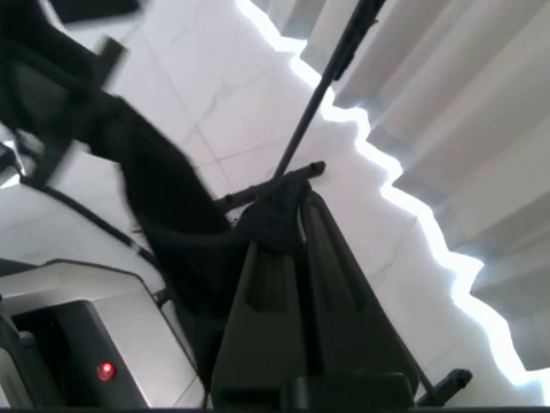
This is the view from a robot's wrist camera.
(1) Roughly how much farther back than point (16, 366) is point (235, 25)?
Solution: 1063 mm
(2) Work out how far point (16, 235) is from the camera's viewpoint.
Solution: 865 mm
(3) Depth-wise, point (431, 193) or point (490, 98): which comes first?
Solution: point (490, 98)
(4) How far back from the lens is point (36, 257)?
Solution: 858 mm
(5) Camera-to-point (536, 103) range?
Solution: 888 mm
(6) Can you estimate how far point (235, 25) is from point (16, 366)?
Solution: 1376 mm
